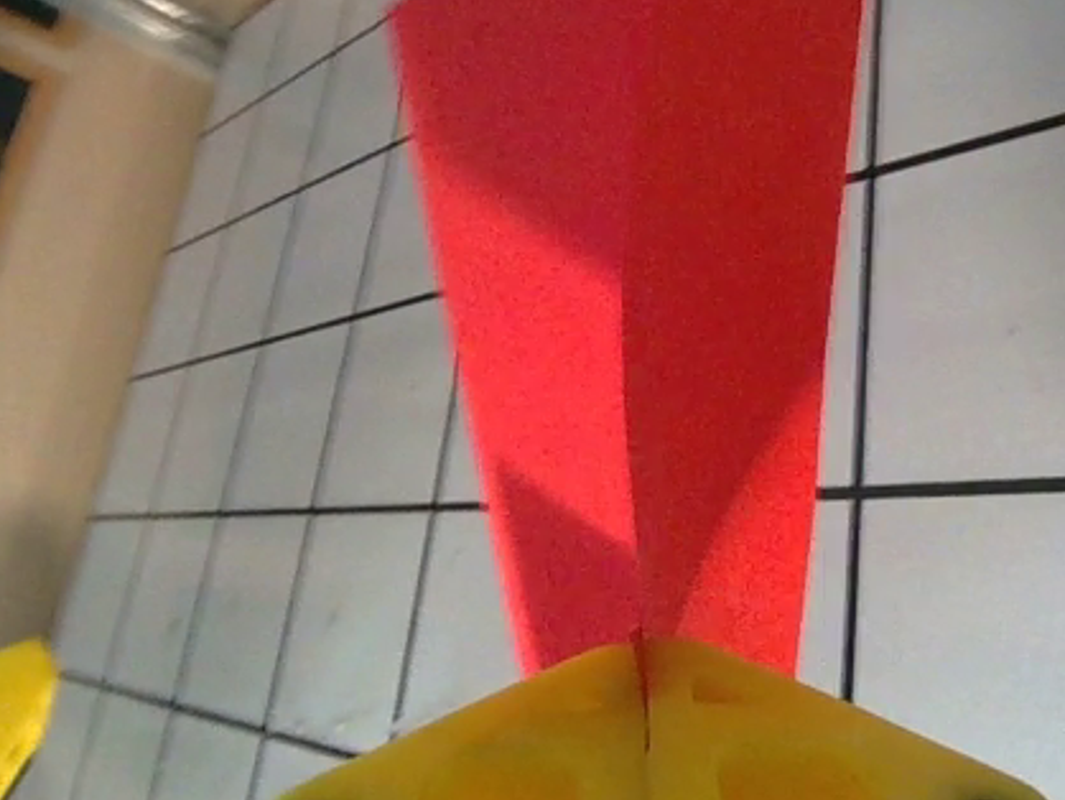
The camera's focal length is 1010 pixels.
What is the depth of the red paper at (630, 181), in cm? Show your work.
Real span ≈ 5.7 cm
Edge pixels: (419, 161), (840, 202)
Apparent span = √((840 - 419)² + (202 - 161)²) = 423 px
Distance = focal length · real span / apparent span = 1010 · 5.7 / 423 = 13.6 cm
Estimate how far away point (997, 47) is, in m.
0.29
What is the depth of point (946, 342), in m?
0.28
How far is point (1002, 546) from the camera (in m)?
0.25
